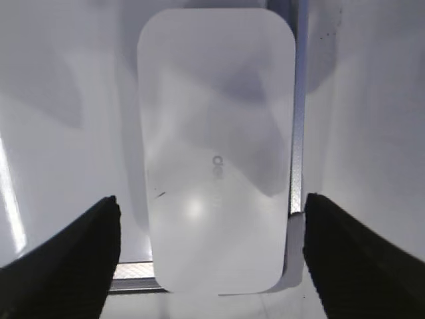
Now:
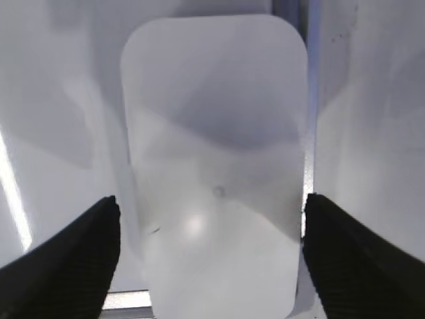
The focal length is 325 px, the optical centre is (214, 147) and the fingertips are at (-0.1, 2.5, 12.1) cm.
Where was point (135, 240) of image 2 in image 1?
[140, 208]
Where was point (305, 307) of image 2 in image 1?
[293, 283]
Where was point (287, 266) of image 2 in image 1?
[275, 238]
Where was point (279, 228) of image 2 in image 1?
[269, 197]
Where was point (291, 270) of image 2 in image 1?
[279, 240]
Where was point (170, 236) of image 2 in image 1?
[172, 200]
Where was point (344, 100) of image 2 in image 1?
[329, 90]
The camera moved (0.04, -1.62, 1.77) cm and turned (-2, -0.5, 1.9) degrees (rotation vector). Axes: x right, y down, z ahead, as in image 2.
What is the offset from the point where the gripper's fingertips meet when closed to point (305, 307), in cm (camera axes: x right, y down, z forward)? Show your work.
In image 1: (293, 283)
Lens distortion: small
With the camera's turn undone = (293, 283) rotated by (2, 0.5, -1.9) degrees = (299, 267)
Shift in y = 267 - 307 = -40 px
Pixels from centre = 267 - 147 = 120 px
Depth = (focal length × move down - pixels from centre × move ahead) / shift = (325 × (-1.62) - 120 × 1.77) / (-40) = (-526.5 - 212.4) / (-40) = -738.9 / (-40) = 18.5 cm
Right of the camera = (x - centre x) × depth / focal length = (305 - 214) × 18.5 / 325 = 5.2 cm
Down from the camera = (y - centre y) × depth / focal length = (307 - 147) × 18.5 / 325 = 9.1 cm
Offset = (right, down, depth) - fingertips = (5.2, 9.1, 18.5) - (-0.1, 2.5, 12.1) = (5.3, 6.6, 6.4) cm
If I closed now, would that point be between the fingertips? no
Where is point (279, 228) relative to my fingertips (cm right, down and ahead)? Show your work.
In image 1: (269, 197)
Lens distortion: small
With the camera's turn undone = (269, 197) rotated by (2, 0.5, -1.9) degrees = (273, 184)
Shift in y = 184 - 228 = -44 px
Pixels from centre = 184 - 147 = 37 px
Depth = (focal length × move down - pixels from centre × move ahead) / shift = (325 × (-1.62) - 37 × 1.77) / (-44) = (-526.5 - 65.49) / (-44) = -591.99 / (-44) = 13.5 cm
Right of the camera = (x - centre x) × depth / focal length = (279 - 214) × 13.5 / 325 = 2.7 cm
Down from the camera = (y - centre y) × depth / focal length = (228 - 147) × 13.5 / 325 = 3.4 cm
Offset = (right, down, depth) - fingertips = (2.7, 3.4, 13.5) - (-0.1, 2.5, 12.1) = (2.8, 0.9, 1.4) cm
If I closed now, would that point be between the fingertips? maybe
